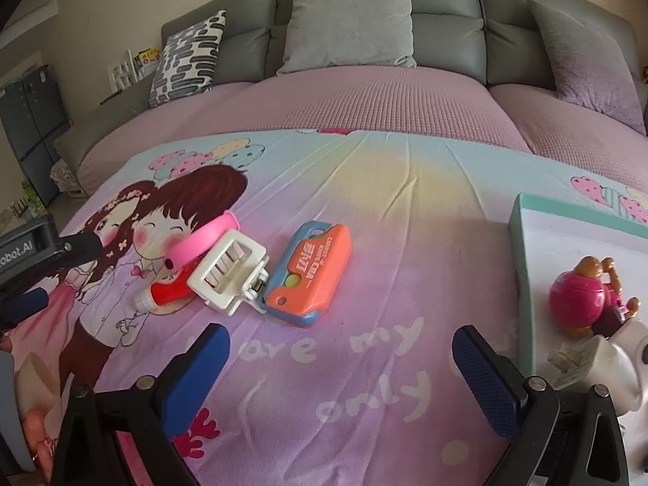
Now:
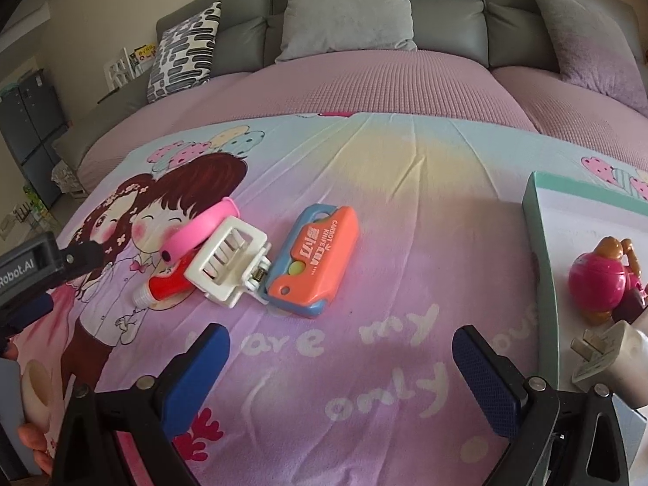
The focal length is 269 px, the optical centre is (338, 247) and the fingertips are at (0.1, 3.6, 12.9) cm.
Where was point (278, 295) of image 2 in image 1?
[275, 305]
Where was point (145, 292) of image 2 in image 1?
[147, 297]
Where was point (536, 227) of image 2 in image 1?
[519, 247]
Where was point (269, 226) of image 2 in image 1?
[267, 239]
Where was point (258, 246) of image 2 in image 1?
[257, 259]
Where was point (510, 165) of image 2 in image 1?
[499, 185]
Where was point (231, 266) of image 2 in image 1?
[231, 276]
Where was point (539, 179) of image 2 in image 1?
[524, 201]
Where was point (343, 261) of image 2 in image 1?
[336, 275]
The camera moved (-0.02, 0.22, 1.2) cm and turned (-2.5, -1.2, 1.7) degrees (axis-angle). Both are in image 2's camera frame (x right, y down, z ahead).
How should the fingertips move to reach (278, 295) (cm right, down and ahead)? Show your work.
In image 1: (275, 305)
Lens distortion: small
Corrected for the turn = (275, 305) rotated by (2.5, 1.2, -1.7) degrees = (283, 294)
Shift in x = 283 - 278 = 5 px, too small to triangulate
Estimated depth ≈ 13.7 cm
Right of the camera = (x - centre x) × depth / focal length = (278 - 338) × 13.7 / 269 = -3.1 cm
Down from the camera = (y - centre y) × depth / focal length = (295 - 247) × 13.7 / 269 = 2.4 cm
Offset = (right, down, depth) - fingertips = (-3.1, 2.4, 13.7) - (0.1, 3.6, 12.9) = (-3.2, -1.2, 0.8) cm
Between the fingers? maybe
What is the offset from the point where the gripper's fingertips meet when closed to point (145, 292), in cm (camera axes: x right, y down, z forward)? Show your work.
In image 1: (147, 297)
Lens distortion: significant, but it mostly cancels in the depth
Corrected for the turn = (147, 297) rotated by (2.5, 1.2, -1.7) degrees = (158, 290)
Shift in x = 158 - 145 = 13 px
Pixels from centre = 158 - 338 = -180 px
Depth = (focal length × move right - pixels from centre × move ahead) / shift = (269 × (-0.02) - (-180) × 1.2) / 13 = (-5.38 - (-216)) / 13 = 210.62 / 13 = 16.2 cm
Right of the camera ≈ -14.5 cm
Down from the camera ≈ 3.4 cm
Offset = (right, down, depth) - fingertips = (-14.5, 3.4, 16.2) - (0.1, 3.6, 12.9) = (-14.6, -0.2, 3.3) cm
Between the fingers? no
